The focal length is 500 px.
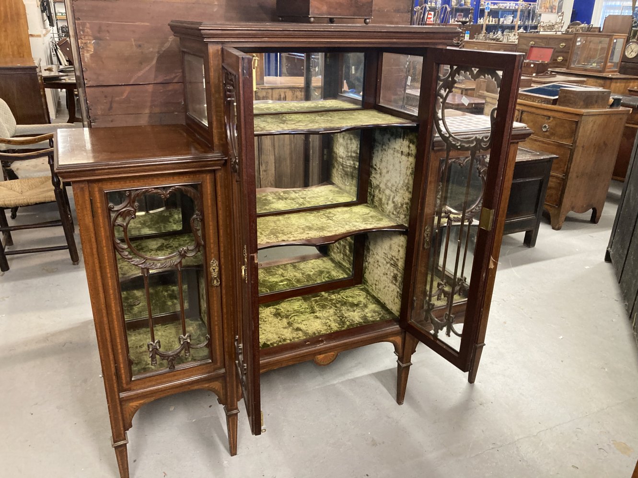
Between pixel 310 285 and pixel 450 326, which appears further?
pixel 310 285

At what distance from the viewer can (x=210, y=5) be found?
1995 millimetres

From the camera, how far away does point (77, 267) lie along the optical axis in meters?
3.38

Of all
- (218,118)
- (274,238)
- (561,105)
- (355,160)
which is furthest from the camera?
(561,105)

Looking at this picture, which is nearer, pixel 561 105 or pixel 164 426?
pixel 164 426

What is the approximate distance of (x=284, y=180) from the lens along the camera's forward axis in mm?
2328

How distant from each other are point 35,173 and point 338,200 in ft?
8.26

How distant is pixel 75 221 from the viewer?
4.11 m

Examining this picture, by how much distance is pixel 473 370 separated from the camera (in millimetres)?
2393

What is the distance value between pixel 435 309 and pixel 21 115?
4614 millimetres

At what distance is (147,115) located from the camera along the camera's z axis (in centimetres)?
203

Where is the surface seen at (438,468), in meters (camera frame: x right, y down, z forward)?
(0.46, 0.89, 1.93)

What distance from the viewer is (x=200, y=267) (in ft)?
5.65

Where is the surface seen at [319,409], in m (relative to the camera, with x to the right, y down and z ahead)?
(0.00, 0.76, 2.21)

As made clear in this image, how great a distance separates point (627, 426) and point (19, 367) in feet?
9.19

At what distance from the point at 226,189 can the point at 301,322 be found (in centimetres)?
80

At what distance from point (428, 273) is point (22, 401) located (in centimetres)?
185

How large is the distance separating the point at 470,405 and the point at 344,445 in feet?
2.10

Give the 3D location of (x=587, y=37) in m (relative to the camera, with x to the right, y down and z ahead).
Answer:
(3.26, -2.45, 6.07)

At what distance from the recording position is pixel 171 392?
181 centimetres

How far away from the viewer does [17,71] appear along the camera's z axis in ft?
15.3

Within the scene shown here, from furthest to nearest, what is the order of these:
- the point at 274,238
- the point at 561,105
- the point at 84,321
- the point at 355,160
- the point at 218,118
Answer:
the point at 561,105 → the point at 84,321 → the point at 355,160 → the point at 274,238 → the point at 218,118

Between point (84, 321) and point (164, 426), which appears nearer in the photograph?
point (164, 426)
